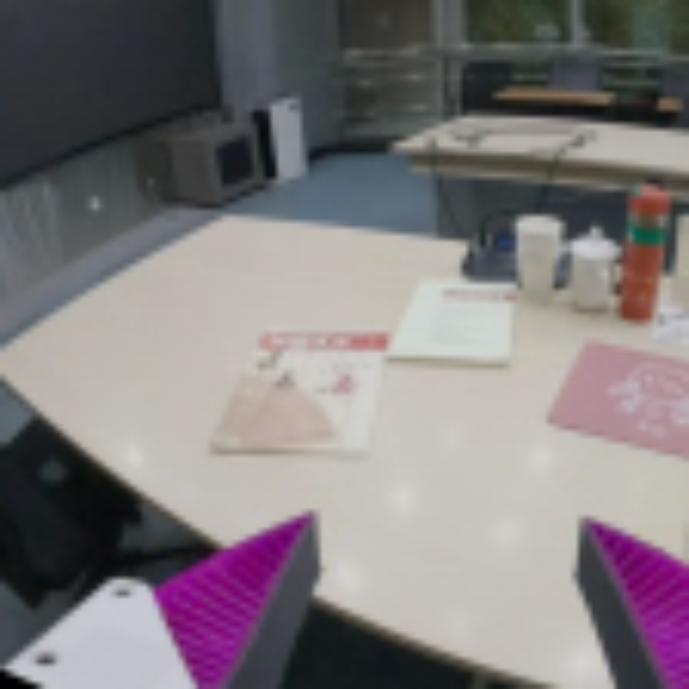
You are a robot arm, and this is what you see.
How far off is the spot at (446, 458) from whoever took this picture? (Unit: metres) That's 0.626 metres.
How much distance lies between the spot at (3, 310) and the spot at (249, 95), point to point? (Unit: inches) 114.7 inches
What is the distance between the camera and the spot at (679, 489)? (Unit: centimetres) It's 50.4 centimetres away.
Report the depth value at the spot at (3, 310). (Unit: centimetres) Close to 337.8 centimetres.
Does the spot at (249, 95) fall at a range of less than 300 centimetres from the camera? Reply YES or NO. NO
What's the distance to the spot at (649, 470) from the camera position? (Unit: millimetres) Around 539 millimetres.
